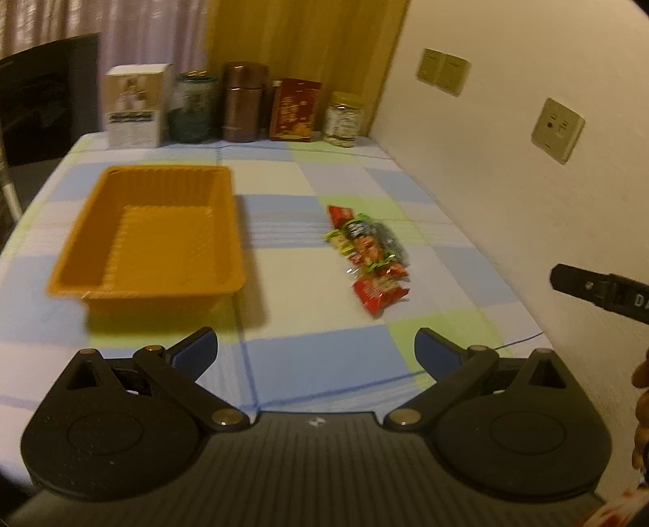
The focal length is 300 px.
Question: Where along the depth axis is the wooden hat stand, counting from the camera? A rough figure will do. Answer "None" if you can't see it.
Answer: None

Question: Can you see the white box? Yes or no?
Answer: yes

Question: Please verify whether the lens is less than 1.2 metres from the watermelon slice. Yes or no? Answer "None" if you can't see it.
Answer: None

Question: What distance separates point (374, 76) from the camera? A rough figure will do.
Answer: about 0.76 metres

Question: nearer the camera? point (448, 113) or the empty orange tray
Answer "None" if you can't see it.
Answer: the empty orange tray

Question: How far apart are point (437, 161) and the red box at pixel (295, 109) in real space, point to point? A rough figure will do. Answer "None" if you can't see it.
Answer: about 0.36 metres

